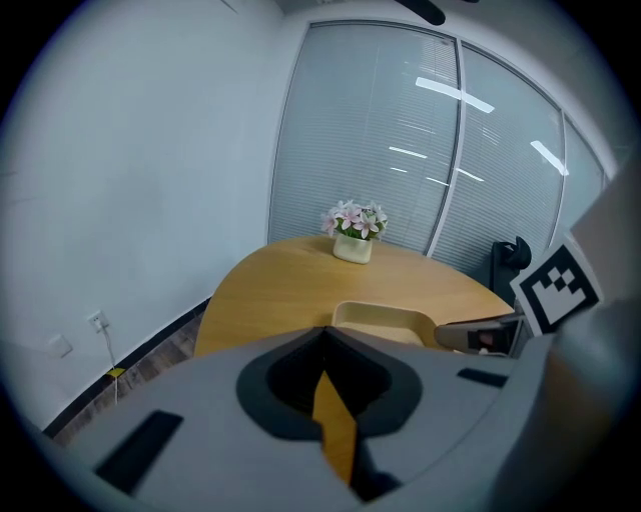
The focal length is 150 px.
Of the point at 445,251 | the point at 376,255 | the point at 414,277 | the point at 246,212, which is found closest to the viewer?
the point at 414,277

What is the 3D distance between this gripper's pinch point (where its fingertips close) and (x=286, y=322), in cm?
11.7

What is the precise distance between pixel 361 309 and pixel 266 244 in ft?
3.156

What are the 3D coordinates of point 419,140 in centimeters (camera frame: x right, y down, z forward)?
(53.0, -63.2, 61.6)

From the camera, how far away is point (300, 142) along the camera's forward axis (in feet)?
2.557

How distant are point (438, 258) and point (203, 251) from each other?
4.691 feet

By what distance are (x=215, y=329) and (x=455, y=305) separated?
50.9 centimetres

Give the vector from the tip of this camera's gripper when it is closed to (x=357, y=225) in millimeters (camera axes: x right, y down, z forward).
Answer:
(89, -138, 293)

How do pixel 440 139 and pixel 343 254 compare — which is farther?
pixel 440 139

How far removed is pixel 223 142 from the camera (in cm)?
65.3

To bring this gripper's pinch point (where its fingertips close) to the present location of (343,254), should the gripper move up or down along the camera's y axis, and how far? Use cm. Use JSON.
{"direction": "up", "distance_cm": 5.9}

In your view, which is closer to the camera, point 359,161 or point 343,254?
point 343,254

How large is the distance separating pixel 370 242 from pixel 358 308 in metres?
0.274

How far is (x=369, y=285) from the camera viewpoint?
34.0cm

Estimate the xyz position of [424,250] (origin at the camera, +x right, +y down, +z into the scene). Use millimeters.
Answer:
(620, -35, 812)

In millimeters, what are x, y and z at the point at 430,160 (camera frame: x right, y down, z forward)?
(594, -527, 639)

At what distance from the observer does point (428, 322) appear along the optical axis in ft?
0.659

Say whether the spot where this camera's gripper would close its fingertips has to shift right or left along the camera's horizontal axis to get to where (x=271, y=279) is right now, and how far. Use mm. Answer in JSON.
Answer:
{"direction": "left", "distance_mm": 109}

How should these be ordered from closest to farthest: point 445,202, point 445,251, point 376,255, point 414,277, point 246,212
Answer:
point 414,277 < point 376,255 < point 445,202 < point 445,251 < point 246,212

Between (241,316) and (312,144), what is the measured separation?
0.946m

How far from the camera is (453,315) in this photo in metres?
0.268

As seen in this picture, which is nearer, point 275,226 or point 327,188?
point 327,188

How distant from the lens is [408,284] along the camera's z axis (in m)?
0.378

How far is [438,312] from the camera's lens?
27.2cm

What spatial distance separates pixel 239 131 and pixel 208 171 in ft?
1.117

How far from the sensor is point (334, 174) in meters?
0.807

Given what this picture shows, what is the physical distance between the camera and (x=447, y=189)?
65.8 centimetres
